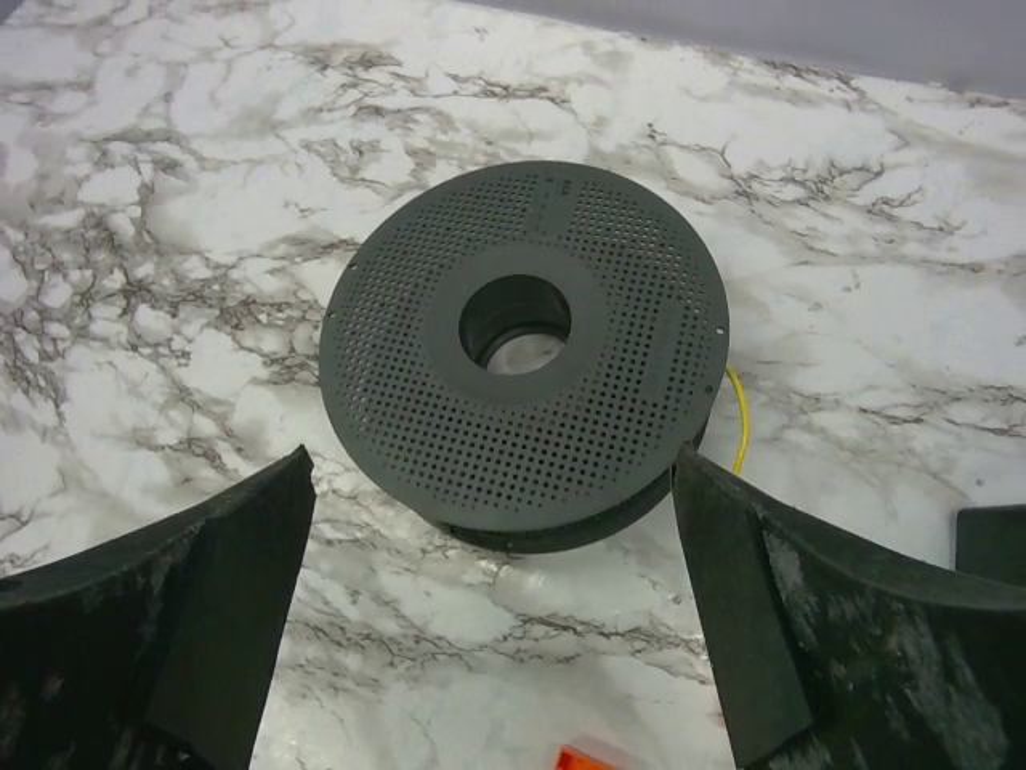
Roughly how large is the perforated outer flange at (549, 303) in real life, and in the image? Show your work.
True span ≈ 19.8 cm
Edges: (426, 519), (622, 178)
Span in pixels = √((622 - 426)² + (519 - 178)²) = 393 px
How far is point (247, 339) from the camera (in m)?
0.409
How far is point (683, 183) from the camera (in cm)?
40.2
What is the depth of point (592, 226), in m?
0.320
